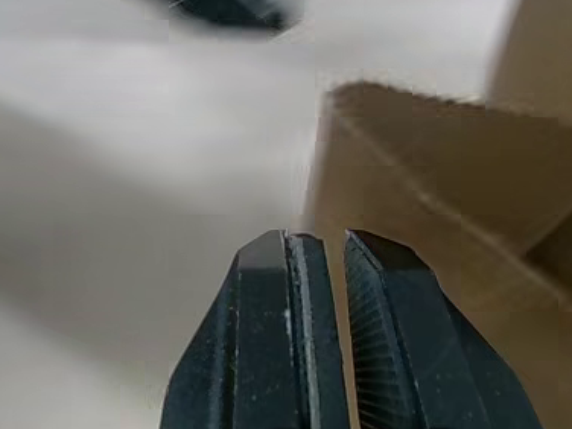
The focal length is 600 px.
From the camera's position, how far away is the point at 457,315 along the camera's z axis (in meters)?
0.07

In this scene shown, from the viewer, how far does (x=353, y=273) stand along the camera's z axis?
85 mm

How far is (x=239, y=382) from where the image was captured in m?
0.06

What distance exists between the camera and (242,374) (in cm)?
6.2

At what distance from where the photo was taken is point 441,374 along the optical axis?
0.212ft

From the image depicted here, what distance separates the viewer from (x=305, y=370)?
6.3 cm

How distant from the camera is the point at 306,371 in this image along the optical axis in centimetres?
6.3

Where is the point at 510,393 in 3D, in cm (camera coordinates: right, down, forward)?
(2.4, 1.9, 6.6)

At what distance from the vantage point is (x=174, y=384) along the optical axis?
6.8 centimetres

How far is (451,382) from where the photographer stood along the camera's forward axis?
0.06 m
